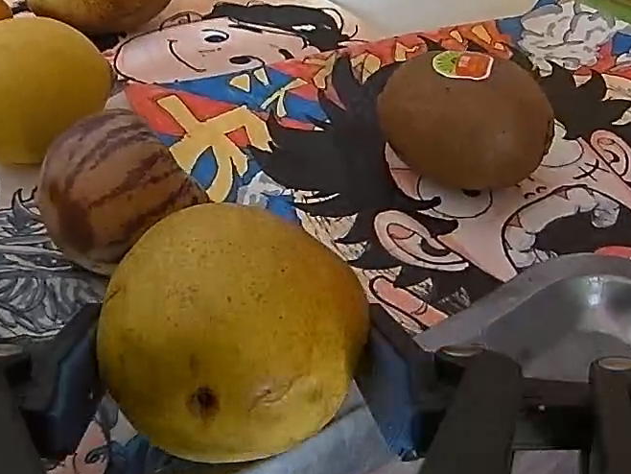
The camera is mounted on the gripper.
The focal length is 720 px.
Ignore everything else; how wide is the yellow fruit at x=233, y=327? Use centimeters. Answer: about 4.4 cm
